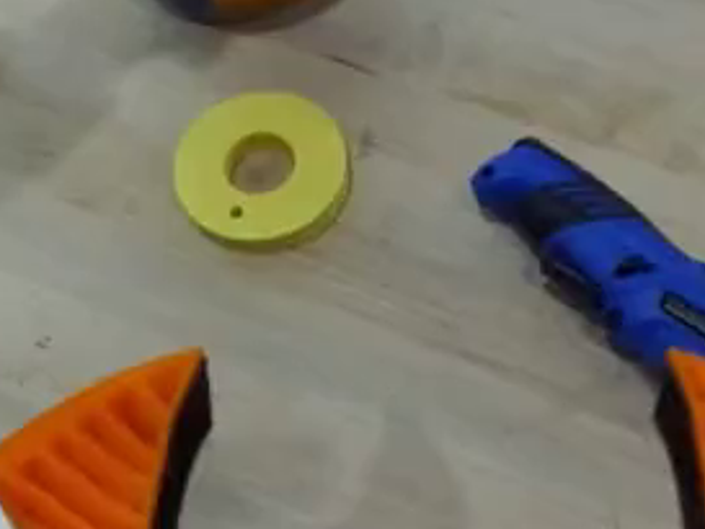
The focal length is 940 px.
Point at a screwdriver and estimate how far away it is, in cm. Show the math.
Location: (641, 287)
Edge pixels: (613, 345), (701, 262)
Span in the image = √((701 − 613)² + (345 − 262)²) = 121 px
Physical span ≈ 5.6 cm
Distance = focal length × physical span / span in the image = 940 × 5.6 / 121 = 43.5 cm
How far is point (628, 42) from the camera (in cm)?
51.6
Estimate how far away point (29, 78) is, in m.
0.530
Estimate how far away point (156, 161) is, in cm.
50.4
